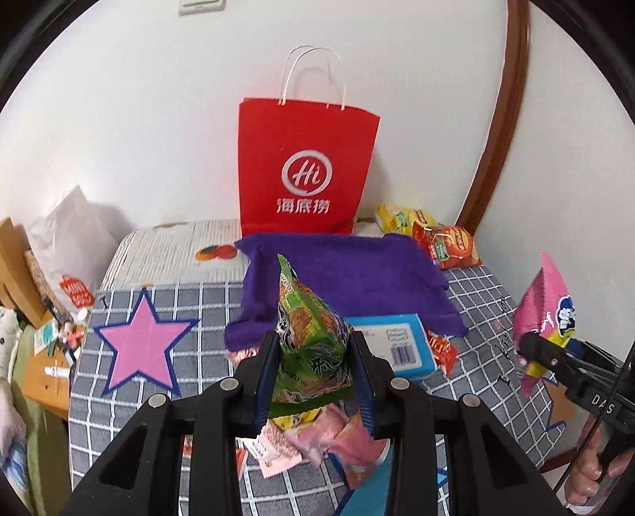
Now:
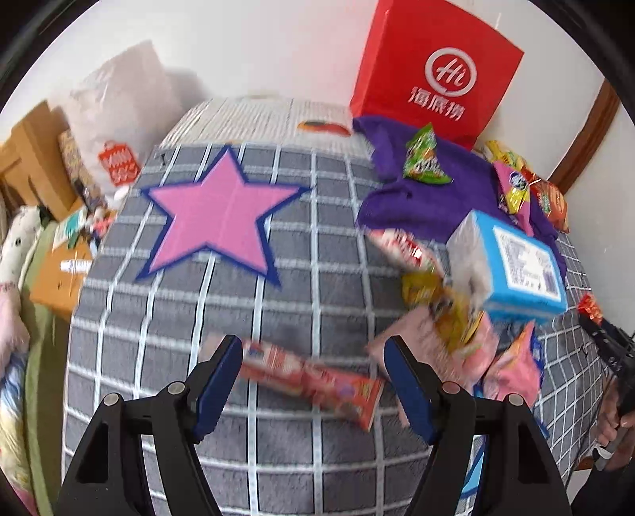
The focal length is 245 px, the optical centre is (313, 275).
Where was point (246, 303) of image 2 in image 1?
hidden
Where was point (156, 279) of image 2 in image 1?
[113, 394]
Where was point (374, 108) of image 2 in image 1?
[251, 226]
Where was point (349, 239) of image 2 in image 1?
[221, 357]
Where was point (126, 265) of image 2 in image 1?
[95, 385]
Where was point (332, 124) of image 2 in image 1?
[223, 246]
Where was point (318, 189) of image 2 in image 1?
[203, 321]
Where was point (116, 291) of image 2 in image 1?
[92, 401]
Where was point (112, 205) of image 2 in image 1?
[77, 321]
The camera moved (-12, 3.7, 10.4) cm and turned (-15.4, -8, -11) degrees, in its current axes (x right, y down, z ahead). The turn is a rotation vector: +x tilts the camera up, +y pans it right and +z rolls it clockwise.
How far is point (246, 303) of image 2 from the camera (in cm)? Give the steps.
Match in image 1: hidden, so can't triangulate
Depth ≈ 17.4 cm
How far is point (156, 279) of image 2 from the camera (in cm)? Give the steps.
Match in image 1: (113, 394)
Lens distortion: too large to triangulate
Depth ≈ 16.9 cm
